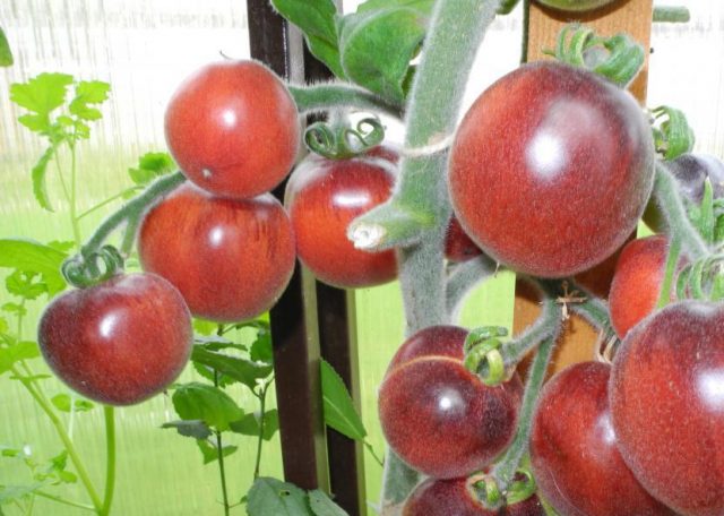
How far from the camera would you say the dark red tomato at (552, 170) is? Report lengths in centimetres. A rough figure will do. About 27 centimetres.
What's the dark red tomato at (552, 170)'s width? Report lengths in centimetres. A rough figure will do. About 5 centimetres.
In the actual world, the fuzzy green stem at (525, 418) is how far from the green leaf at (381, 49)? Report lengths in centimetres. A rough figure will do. About 13 centimetres.
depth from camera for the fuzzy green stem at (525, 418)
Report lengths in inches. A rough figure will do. About 13 inches.
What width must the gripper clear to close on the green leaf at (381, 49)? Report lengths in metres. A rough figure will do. About 0.03 metres.
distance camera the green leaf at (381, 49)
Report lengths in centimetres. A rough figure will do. About 34 centimetres.
